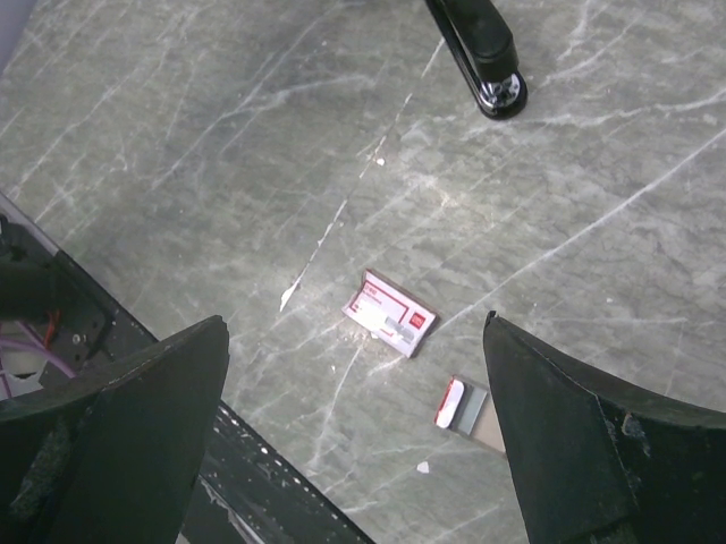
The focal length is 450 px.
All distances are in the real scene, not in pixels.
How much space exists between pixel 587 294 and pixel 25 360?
0.568 metres

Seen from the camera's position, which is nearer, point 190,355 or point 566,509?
point 566,509

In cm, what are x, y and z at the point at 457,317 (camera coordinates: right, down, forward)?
(6.5, 3.6, 33.8)

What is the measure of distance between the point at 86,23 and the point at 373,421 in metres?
0.546

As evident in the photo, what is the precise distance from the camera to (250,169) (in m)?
0.414

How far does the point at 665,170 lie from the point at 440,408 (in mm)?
227

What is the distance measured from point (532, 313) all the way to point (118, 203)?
16.67 inches

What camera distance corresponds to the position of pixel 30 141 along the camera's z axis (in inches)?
20.72

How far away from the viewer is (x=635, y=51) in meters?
0.311

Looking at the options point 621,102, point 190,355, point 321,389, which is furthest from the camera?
point 321,389

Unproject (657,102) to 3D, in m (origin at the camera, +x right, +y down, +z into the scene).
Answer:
(0.197, -0.115, 0.304)

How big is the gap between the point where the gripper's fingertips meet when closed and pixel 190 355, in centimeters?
5.3

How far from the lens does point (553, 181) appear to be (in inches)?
12.71

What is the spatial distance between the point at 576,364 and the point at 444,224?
25.3 cm

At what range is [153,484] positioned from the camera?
3.88 inches

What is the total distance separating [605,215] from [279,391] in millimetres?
291

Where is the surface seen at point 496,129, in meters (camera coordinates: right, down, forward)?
(0.096, -0.107, 0.340)

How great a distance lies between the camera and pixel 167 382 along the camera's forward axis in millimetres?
105

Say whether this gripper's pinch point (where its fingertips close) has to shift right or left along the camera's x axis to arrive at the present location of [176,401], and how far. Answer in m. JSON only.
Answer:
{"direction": "left", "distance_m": 0.043}

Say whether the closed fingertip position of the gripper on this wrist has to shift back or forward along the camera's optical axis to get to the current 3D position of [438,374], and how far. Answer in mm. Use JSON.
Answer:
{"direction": "forward", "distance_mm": 190}

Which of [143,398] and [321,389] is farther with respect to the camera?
[321,389]

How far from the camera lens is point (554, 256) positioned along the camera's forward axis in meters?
0.318

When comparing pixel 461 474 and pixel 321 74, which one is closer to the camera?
pixel 461 474

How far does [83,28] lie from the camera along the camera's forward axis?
0.511 meters

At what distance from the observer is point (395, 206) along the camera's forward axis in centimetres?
36.3

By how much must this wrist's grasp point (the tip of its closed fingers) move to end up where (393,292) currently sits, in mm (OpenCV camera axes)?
(22, -1, 196)

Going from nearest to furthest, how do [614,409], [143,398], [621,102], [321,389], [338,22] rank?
[614,409], [143,398], [621,102], [321,389], [338,22]
